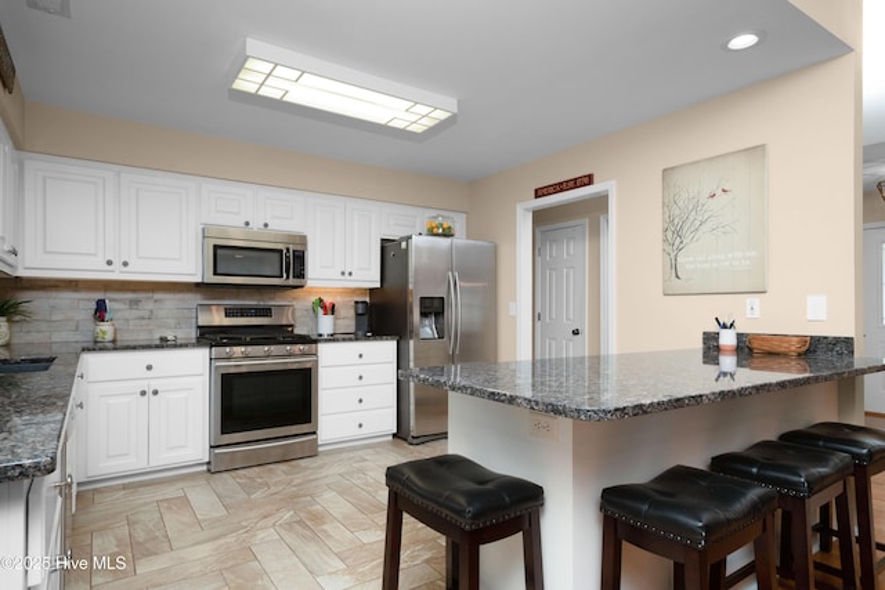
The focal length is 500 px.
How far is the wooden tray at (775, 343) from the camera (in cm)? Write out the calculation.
Opposite edges: (746, 343), (810, 345)
Actual size ≈ 32.9 cm
Apparent size = √((810 − 746)² + (345 − 343)²) = 64 px
Depth = focal length × actual size / apparent size = 500 × 32.9 / 64 = 257.0 cm
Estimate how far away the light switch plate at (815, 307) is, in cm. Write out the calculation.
Opposite edges: (816, 294), (816, 321)
Actual size ≈ 14.0 cm
Apparent size = 321 − 294 = 27 px
Depth = focal length × actual size / apparent size = 500 × 14.0 / 27 = 259.3 cm
